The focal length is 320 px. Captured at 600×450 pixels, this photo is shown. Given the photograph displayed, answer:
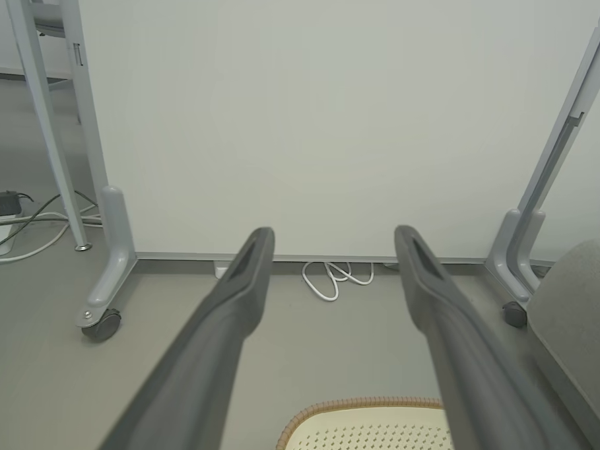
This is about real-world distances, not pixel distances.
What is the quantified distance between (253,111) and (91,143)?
319 mm

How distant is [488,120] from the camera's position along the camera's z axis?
65.1 cm

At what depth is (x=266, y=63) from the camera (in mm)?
591

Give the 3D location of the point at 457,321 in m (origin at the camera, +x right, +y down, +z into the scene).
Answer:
(0.032, 0.020, 0.061)

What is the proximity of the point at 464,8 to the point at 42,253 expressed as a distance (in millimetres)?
1136

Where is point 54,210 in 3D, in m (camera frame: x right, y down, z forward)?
(-0.731, -0.046, 1.045)

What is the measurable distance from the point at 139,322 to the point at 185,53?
1.791 ft

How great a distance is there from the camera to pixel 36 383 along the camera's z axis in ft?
1.99

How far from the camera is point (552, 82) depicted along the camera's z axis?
1.994 ft

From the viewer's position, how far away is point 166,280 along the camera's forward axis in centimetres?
83.7

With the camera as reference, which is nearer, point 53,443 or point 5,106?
point 53,443

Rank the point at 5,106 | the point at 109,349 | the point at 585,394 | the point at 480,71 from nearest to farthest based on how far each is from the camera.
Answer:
the point at 585,394 < the point at 480,71 < the point at 109,349 < the point at 5,106

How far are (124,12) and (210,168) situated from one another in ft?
0.98

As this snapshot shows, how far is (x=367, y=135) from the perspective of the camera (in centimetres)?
66.5

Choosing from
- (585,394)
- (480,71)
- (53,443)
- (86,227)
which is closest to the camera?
(585,394)

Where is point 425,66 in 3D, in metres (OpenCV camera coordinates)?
(0.246, -0.313, 0.593)

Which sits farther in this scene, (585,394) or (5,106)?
(5,106)

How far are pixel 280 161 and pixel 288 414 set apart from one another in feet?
1.57

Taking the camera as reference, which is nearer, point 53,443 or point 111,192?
point 53,443

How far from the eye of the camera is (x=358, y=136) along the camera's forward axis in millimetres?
666

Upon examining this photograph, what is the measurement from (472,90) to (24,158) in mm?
1611

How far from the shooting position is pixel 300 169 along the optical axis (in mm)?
704

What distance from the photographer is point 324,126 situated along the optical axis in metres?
0.65
